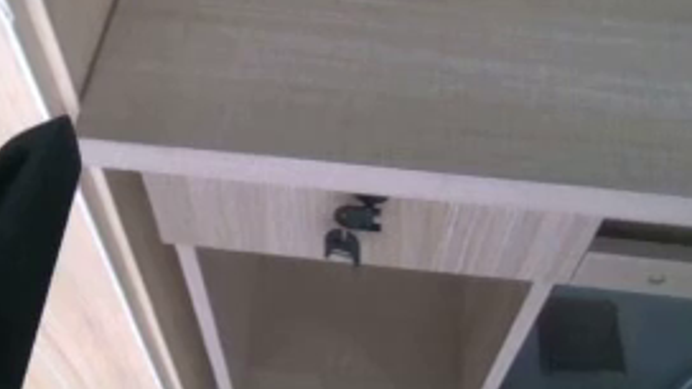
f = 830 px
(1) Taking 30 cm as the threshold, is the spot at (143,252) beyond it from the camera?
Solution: Yes.
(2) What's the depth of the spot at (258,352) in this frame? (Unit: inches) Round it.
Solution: 40 in.
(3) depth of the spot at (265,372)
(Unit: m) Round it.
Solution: 1.01 m.
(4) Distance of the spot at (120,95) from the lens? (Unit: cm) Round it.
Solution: 49 cm.
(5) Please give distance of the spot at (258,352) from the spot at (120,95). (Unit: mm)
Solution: 590 mm.
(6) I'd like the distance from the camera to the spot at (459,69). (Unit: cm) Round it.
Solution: 51 cm.
